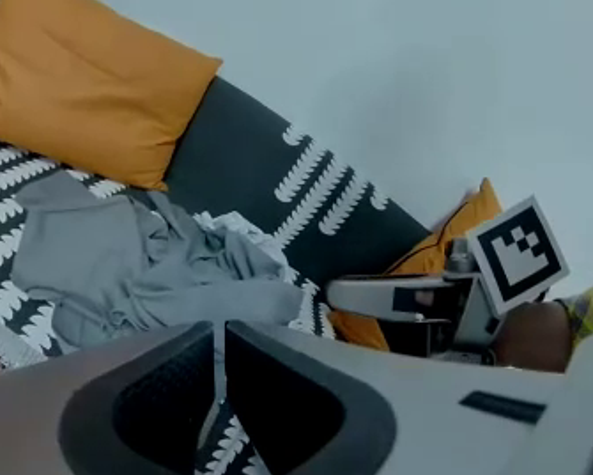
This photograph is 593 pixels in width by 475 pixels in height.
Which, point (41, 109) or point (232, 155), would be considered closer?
point (41, 109)

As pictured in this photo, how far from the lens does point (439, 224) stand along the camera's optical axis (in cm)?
70.5

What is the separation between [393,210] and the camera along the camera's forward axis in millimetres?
680

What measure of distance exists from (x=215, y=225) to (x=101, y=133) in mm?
307

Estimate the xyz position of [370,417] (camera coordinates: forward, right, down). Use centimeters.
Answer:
(5.8, 1.8, 4.1)

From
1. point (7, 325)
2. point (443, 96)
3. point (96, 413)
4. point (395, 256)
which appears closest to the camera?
point (96, 413)

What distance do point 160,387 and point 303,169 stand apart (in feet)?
1.992

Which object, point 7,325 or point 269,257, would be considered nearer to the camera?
point 7,325

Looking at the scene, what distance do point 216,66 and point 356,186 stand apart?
1.495 ft

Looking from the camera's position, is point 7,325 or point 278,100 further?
point 278,100

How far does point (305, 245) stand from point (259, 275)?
23.1 cm

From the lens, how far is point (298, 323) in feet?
1.880

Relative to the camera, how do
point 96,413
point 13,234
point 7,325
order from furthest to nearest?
point 13,234 → point 7,325 → point 96,413

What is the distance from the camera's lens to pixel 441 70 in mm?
548

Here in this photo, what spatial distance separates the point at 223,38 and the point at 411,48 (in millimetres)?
466

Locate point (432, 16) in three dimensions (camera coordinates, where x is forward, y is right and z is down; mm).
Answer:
(493, 350, -482)

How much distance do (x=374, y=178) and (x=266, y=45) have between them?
16.97 inches

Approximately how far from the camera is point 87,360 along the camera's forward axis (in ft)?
0.198

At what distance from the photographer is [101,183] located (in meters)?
0.440

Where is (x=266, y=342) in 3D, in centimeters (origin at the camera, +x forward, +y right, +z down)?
(9.1, -0.9, 3.6)

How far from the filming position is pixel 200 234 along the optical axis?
21.30 inches

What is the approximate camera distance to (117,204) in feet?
1.331

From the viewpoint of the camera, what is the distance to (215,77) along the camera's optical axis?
0.576 meters
